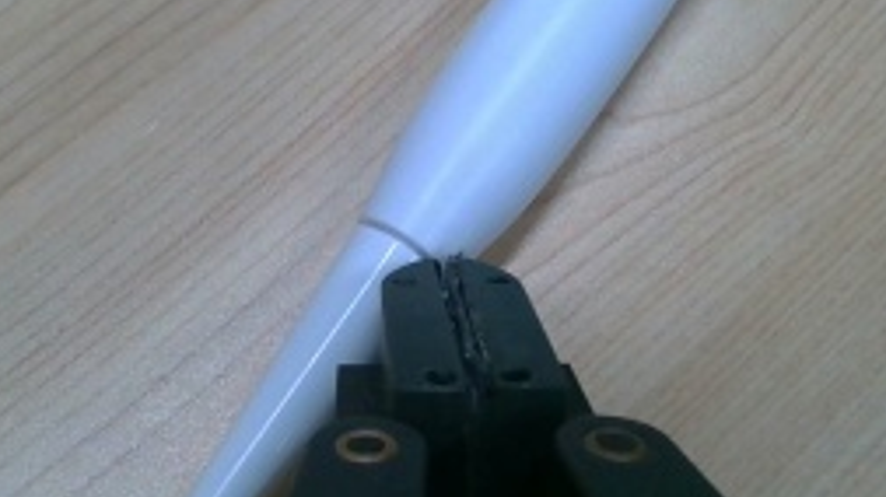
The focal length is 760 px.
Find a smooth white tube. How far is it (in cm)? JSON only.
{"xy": [579, 8], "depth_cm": 12.4}
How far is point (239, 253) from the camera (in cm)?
12.7
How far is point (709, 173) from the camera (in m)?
0.130
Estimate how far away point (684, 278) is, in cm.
12.5
